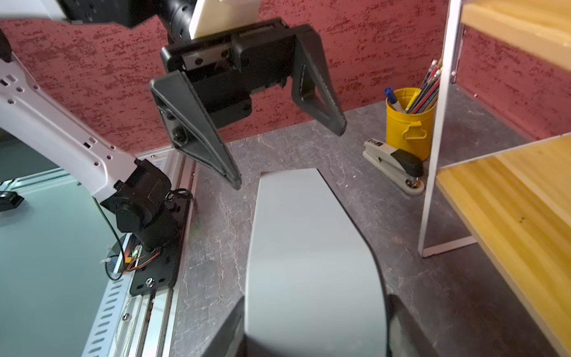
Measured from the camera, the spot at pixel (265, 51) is 21.4 centimeters away.
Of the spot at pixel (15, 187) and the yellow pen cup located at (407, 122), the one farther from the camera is the spot at pixel (15, 187).
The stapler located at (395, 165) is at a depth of 50.6 centimeters.
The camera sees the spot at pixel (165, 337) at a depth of 43.7 centimeters.
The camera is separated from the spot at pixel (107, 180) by 42.4 centimeters.
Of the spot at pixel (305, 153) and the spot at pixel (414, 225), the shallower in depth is the spot at pixel (414, 225).
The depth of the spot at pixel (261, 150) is 69.3 centimeters.
